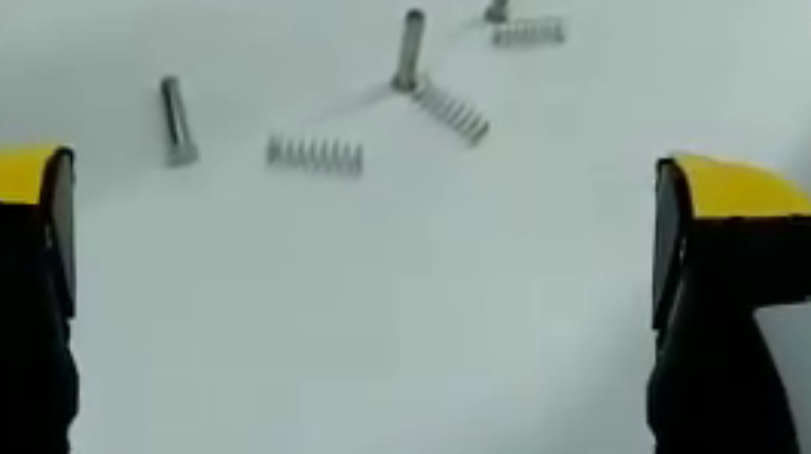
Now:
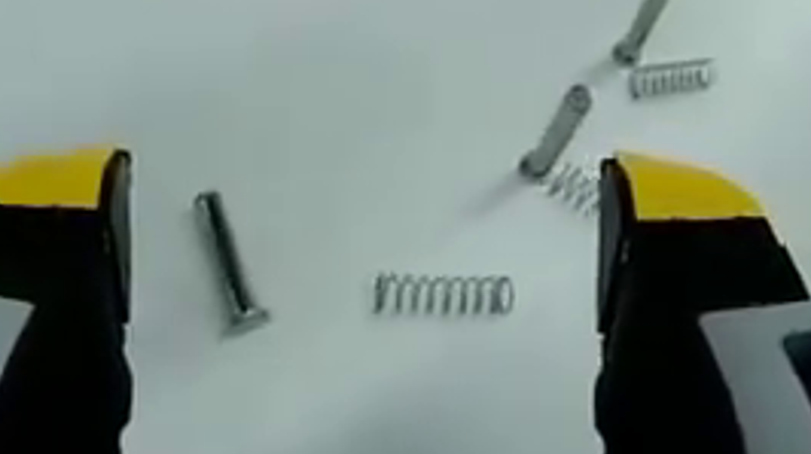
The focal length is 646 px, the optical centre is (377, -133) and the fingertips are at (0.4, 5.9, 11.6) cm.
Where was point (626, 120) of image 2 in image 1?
[491, 63]
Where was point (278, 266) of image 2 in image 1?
[209, 129]
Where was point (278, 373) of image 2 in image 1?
[197, 193]
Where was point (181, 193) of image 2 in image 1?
[149, 82]
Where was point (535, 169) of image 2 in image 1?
[403, 84]
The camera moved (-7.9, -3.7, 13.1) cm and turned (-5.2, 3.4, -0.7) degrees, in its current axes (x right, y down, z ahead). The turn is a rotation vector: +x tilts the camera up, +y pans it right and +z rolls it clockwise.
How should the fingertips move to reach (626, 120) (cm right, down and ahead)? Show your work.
Same point in image 1: (491, 63)
Lens distortion: too large to triangulate
Depth by eye ≈ 28.8 cm
Right of the camera ≈ 12.4 cm
Down from the camera ≈ 12.6 cm
From the fingertips = (right, down, depth) − fingertips = (12.4, 12.6, 28.8) − (0.4, 5.9, 11.6) = (12.0, 6.7, 17.2) cm
Would the fingertips close on that exact spot? no
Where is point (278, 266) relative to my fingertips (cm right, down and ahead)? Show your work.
Same point in image 1: (209, 129)
Lens distortion: too large to triangulate
Depth by eye ≈ 21.3 cm
Right of the camera ≈ -3.8 cm
Down from the camera ≈ 15.4 cm
From the fingertips = (right, down, depth) − fingertips = (-3.8, 15.4, 21.3) − (0.4, 5.9, 11.6) = (-4.2, 9.5, 9.7) cm
Would the fingertips close on that exact spot? no
